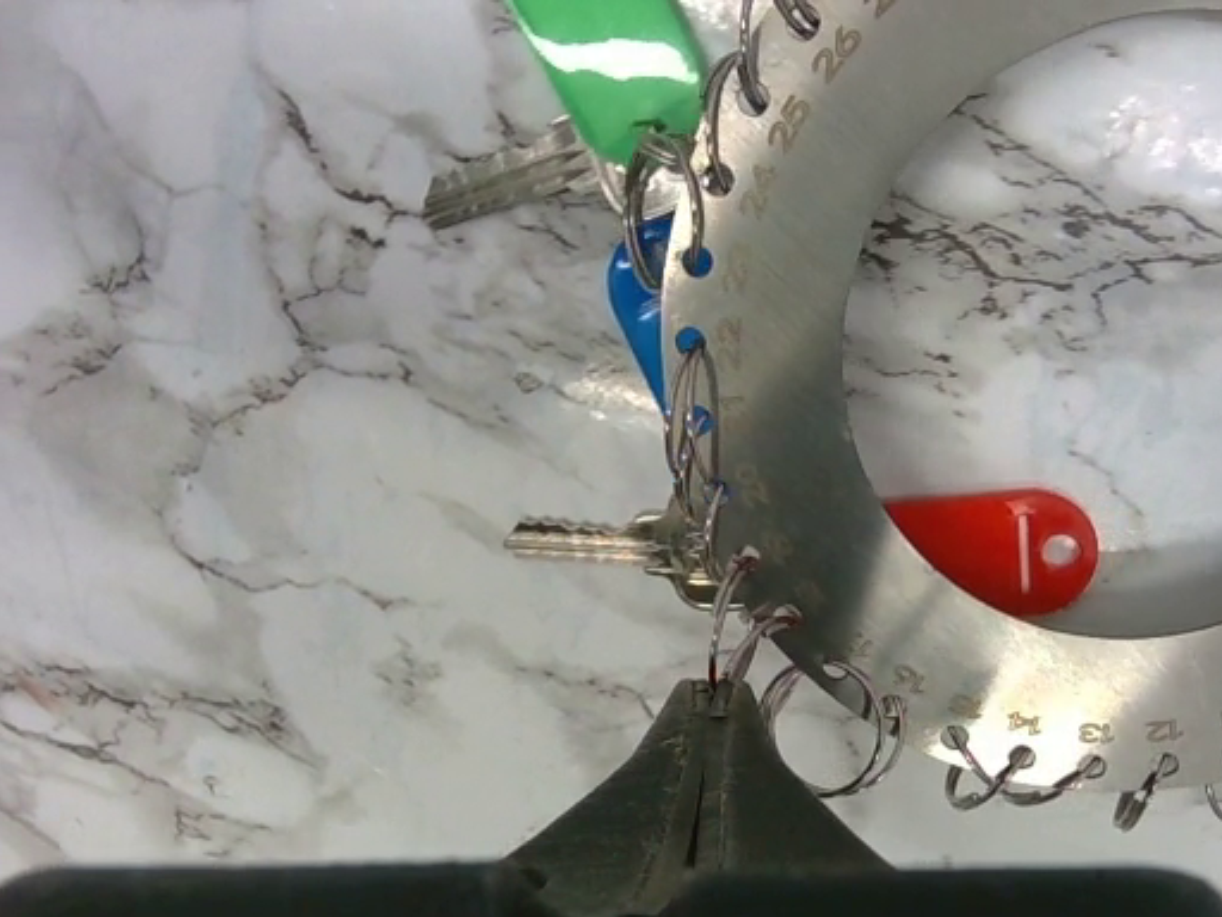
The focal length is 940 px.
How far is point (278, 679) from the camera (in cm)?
21.0
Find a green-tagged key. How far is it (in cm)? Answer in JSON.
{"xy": [621, 60], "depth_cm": 13.7}
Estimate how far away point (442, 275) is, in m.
0.164
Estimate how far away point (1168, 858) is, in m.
0.180
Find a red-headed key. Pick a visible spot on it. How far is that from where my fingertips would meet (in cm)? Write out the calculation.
Where the fingertips would meet: at (715, 702), depth: about 14.9 cm
Red-headed key: at (1020, 548), depth: about 15.2 cm
Ahead = object depth - fingertip depth = 15.2 - 14.9 = 0.3 cm
Right of the fingertips: about 4.9 cm
Down from the fingertips: about -2.4 cm
Straight-line distance = sqrt(ahead^2 + right^2 + down^2) = sqrt(0.3^2 + 4.9^2 + (-2.4)^2) = 5.5 cm
